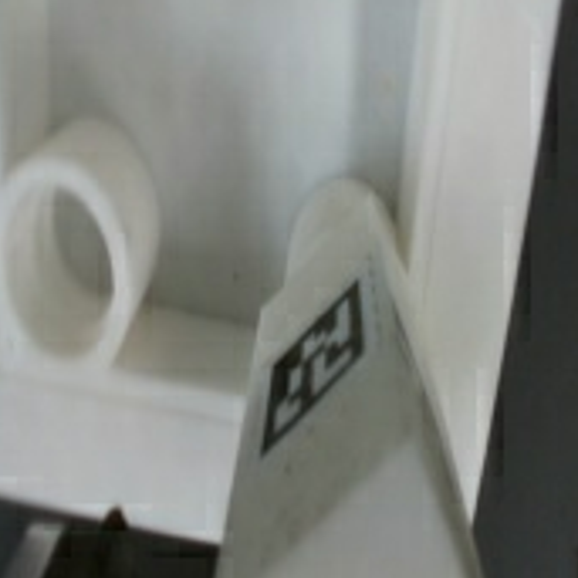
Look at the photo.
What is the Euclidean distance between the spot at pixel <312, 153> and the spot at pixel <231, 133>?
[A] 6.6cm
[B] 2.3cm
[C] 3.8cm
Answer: [B]
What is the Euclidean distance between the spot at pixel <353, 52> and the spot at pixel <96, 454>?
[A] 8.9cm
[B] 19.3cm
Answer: [A]
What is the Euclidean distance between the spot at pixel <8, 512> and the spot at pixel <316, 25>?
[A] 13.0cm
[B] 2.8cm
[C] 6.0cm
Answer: [A]
